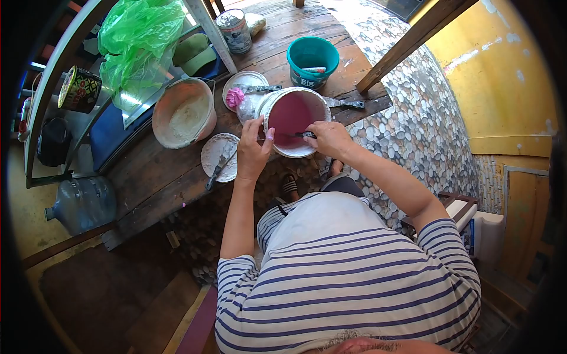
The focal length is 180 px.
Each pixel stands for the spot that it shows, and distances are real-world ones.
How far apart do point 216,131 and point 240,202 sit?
0.372 m

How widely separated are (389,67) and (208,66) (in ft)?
2.125

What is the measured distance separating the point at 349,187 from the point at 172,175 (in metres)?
0.825

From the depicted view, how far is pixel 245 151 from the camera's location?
387 mm

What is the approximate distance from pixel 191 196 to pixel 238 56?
1.997 ft

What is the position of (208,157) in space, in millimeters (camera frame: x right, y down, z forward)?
(-301, -71, 643)

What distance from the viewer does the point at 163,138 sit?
0.495 meters

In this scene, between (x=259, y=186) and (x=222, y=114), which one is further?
(x=259, y=186)

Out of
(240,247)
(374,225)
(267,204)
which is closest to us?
(374,225)

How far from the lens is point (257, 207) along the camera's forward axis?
1406mm

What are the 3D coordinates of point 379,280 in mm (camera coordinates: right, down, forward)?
(119, 134, 184)

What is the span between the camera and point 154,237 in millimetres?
1285

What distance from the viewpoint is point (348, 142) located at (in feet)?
1.269

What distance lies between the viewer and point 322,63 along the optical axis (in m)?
0.577

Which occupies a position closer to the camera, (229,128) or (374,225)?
(374,225)

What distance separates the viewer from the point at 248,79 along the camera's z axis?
62.1 cm

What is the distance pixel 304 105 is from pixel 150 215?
2.712 feet

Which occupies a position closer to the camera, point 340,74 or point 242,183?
point 242,183

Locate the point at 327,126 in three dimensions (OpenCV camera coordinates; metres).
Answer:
(0.094, -0.119, 0.413)

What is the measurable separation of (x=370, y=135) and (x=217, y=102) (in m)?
1.196

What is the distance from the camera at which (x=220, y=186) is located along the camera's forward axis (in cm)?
67.4

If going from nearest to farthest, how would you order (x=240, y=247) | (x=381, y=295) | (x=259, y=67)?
(x=381, y=295) → (x=240, y=247) → (x=259, y=67)

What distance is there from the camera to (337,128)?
410 millimetres
